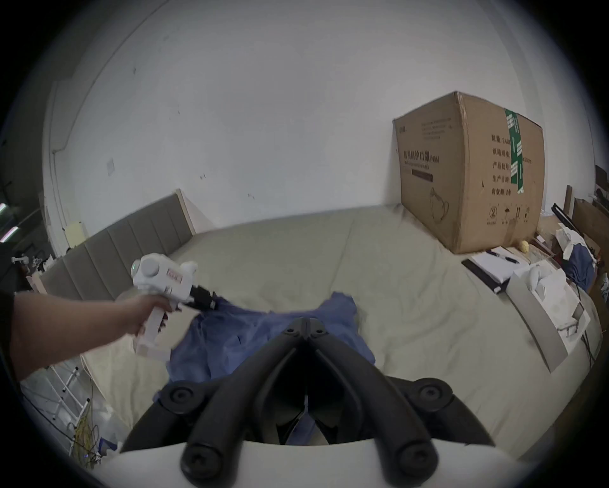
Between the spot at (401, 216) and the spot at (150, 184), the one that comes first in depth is the spot at (401, 216).
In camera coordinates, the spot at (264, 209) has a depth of 113.7 cm.
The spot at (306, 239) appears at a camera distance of 74.9 cm.
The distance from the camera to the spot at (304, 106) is 81.6 cm.
